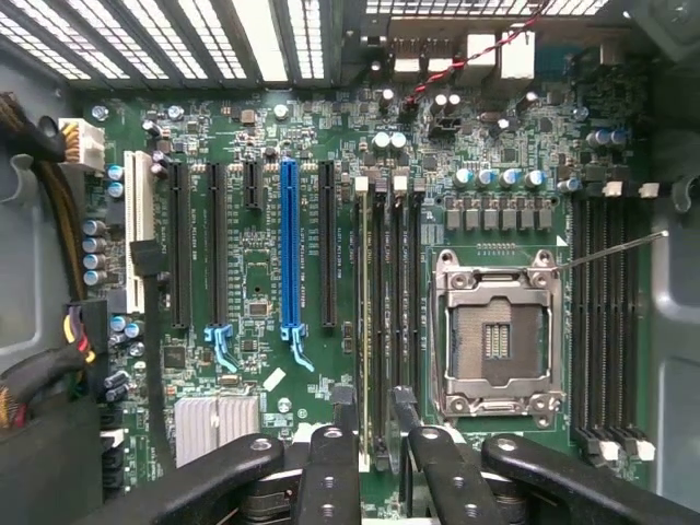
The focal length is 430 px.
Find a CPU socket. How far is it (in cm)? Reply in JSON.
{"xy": [494, 339], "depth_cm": 24.4}
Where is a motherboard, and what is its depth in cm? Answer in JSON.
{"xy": [361, 240], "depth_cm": 23.8}
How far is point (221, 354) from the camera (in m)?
0.23
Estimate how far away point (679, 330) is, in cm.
23.0
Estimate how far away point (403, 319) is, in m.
0.24
